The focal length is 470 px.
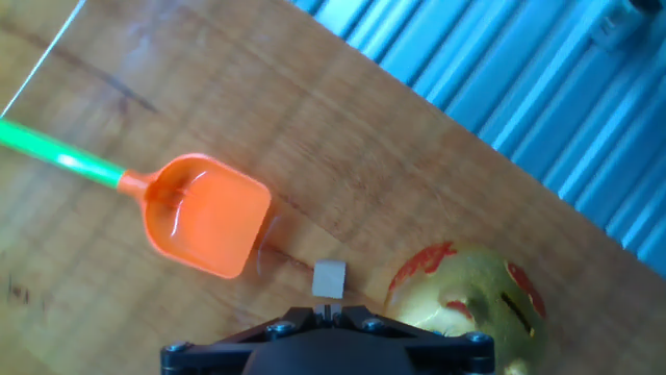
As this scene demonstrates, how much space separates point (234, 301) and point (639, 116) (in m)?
0.444

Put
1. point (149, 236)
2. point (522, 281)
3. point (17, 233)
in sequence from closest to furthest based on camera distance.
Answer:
point (522, 281)
point (149, 236)
point (17, 233)

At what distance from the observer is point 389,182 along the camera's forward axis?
47.0 centimetres

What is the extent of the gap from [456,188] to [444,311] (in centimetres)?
16.4

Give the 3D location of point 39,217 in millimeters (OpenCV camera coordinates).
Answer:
(-295, 33, 469)

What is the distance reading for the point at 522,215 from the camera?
0.470 meters

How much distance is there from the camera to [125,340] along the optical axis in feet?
1.538

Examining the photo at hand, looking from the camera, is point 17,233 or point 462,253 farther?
point 17,233

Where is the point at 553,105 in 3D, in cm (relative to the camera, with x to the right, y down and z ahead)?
(21.7, -7.7, 47.2)

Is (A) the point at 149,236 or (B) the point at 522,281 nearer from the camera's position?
(B) the point at 522,281

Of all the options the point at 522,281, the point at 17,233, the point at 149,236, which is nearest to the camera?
the point at 522,281

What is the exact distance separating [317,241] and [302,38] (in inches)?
7.98

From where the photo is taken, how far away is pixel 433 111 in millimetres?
469

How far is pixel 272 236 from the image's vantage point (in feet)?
1.542

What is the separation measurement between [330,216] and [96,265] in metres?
0.237

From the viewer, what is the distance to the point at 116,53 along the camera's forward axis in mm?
467

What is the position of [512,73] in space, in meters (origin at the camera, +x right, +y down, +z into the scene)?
(0.176, -0.110, 0.472)

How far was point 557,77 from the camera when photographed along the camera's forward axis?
472 millimetres

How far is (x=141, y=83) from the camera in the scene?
1.536ft

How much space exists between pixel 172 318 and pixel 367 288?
19.7 cm

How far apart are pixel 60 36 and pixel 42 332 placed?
0.294 metres

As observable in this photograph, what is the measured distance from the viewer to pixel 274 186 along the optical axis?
0.470 metres
